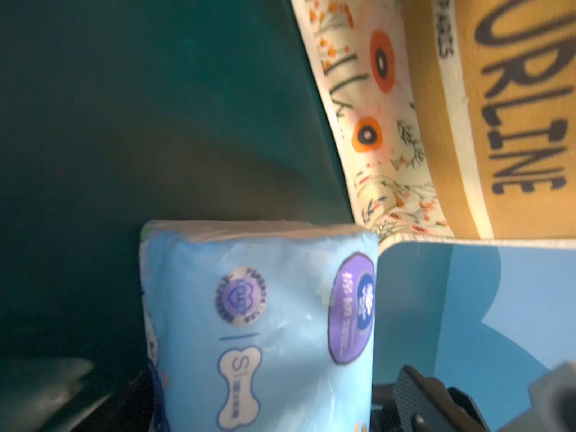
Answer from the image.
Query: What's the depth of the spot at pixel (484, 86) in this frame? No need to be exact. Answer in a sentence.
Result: From the lens, the spot at pixel (484, 86) is about 11 centimeters away.
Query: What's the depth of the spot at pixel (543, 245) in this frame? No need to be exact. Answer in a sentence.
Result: From the lens, the spot at pixel (543, 245) is about 18 centimeters away.
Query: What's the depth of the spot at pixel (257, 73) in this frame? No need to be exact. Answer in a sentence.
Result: From the lens, the spot at pixel (257, 73) is about 13 centimeters away.
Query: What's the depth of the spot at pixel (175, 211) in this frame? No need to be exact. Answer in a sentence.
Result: From the lens, the spot at pixel (175, 211) is about 10 centimeters away.
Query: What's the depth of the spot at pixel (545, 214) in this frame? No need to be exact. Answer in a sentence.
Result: From the lens, the spot at pixel (545, 214) is about 15 centimeters away.
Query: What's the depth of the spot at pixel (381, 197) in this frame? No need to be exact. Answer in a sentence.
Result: From the lens, the spot at pixel (381, 197) is about 23 centimeters away.
